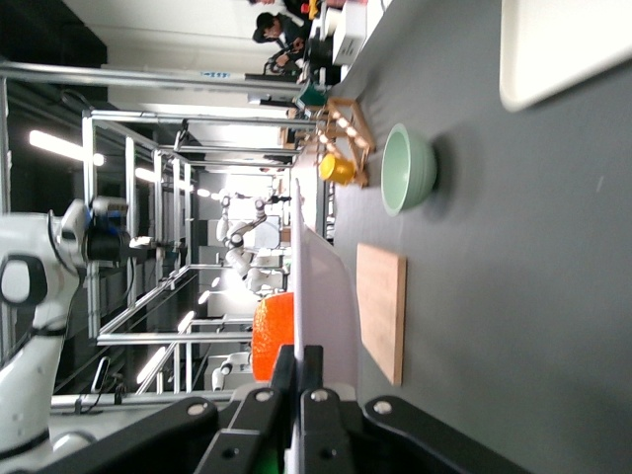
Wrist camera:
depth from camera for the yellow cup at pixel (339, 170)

approximately 97.1 centimetres

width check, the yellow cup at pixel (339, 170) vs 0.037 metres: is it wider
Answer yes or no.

yes

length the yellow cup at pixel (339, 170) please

approximately 9.2 centimetres

